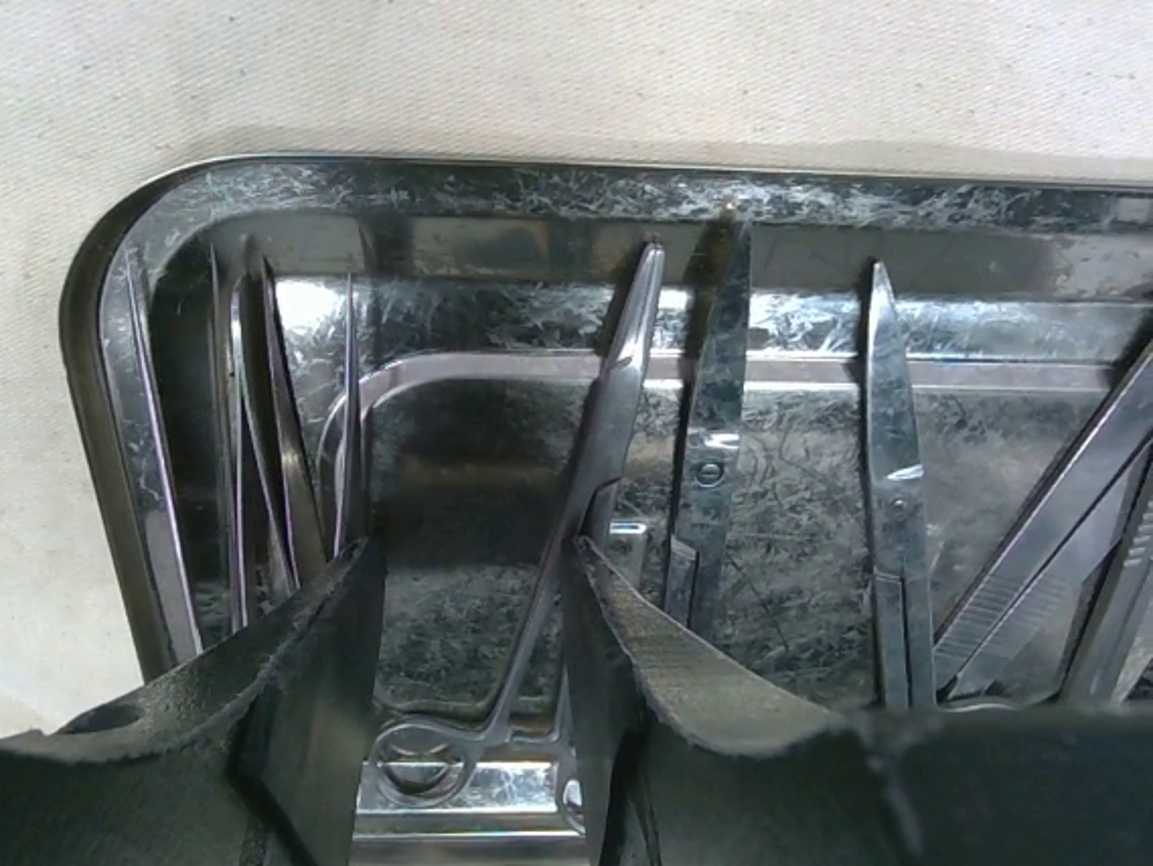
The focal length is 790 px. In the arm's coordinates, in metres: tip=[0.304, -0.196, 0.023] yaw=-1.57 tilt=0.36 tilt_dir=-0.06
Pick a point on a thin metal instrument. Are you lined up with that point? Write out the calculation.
Thin metal instrument: at (894, 463)
Going straight down, the gripper lands at: (474, 528)
Offset right in the picture ≈ 0.078 m
Offset up in the picture ≈ 0.017 m
Picture right, in the arm's axes = (cos(yaw), sin(yaw)) = (cos(-1.57), sin(-1.57)) = (0.001, -1.000)
Picture up, in the arm's axes = (-sin(yaw), cos(yaw)) = (1.000, 0.001)
Move = offset right × picture right + offset up × picture up = 0.078 × (0.001, -1.000) + 0.017 × (1.000, 0.001) = (0.017, -0.078) m
New position = tip + move = (0.304, -0.196) + (0.017, -0.078) = (0.321, -0.274) m
Length of the move = √(0.017² + (-0.078)²) = 0.080 m
Lined up (within 0.02 m)? 0.080 ≥ 0.02, so no
